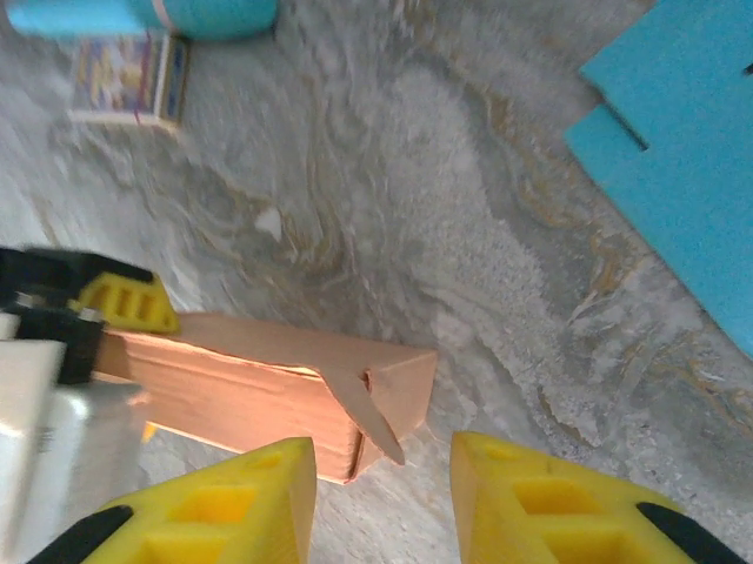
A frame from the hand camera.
How far does the TCP still need to travel forward to reach the level of the box at (x=282, y=382)?
=> 0.069 m
If I want the fingers aimed exactly at the small printed card at (x=124, y=75), how do I shift them without going forward?
=> left by 0.176 m, then up by 0.067 m
How much approach distance remains between the fingertips and the small printed card at (x=124, y=75)?
=> 0.278 m
The box at (x=282, y=382), relative to the gripper: left side or right side?
=> left
